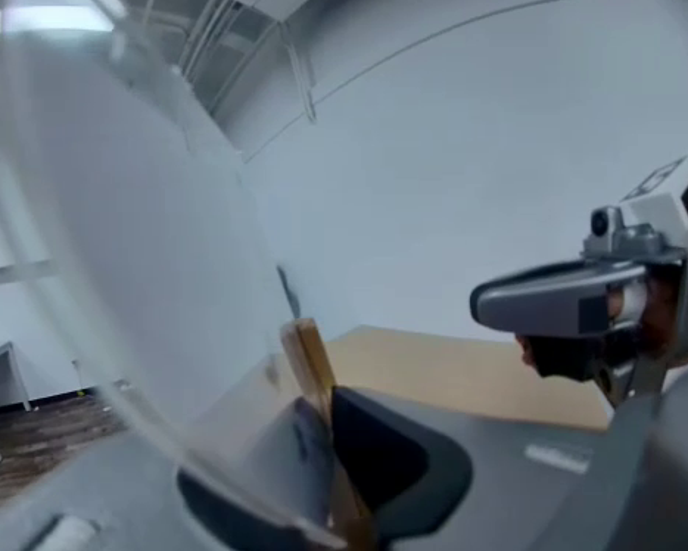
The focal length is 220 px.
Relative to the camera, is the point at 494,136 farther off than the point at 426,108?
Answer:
No.
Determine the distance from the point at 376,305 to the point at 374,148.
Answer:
79.5cm.
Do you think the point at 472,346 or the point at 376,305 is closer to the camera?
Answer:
The point at 472,346.
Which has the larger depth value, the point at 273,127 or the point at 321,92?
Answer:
The point at 273,127.
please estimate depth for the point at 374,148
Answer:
103.0cm.
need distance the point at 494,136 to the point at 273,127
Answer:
148.9cm.
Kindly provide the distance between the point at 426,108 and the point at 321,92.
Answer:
71.2cm.
